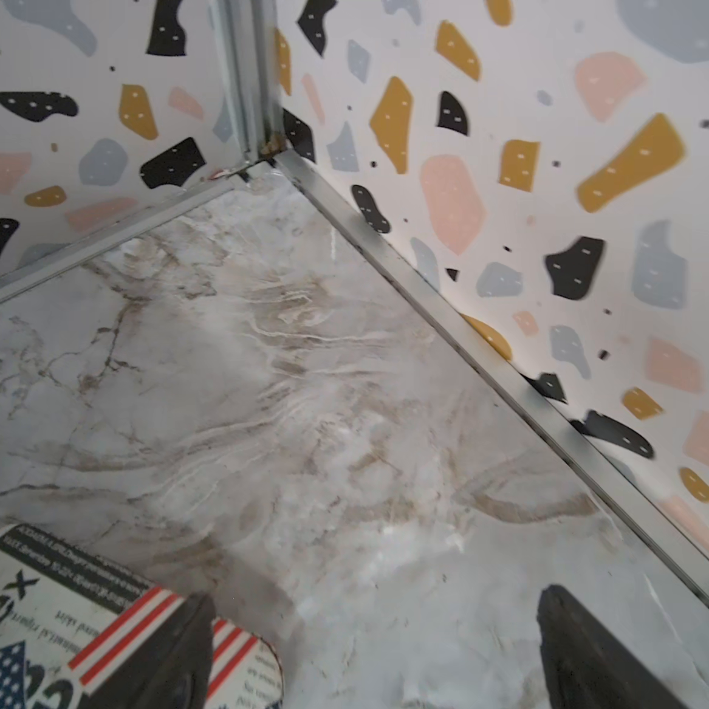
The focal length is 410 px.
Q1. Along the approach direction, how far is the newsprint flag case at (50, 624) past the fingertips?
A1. 4.7 centimeters forward.

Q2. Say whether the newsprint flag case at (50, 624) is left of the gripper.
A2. Yes

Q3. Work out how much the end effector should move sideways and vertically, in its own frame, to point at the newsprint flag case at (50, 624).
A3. 13.6 centimeters left; 7.5 centimeters down.

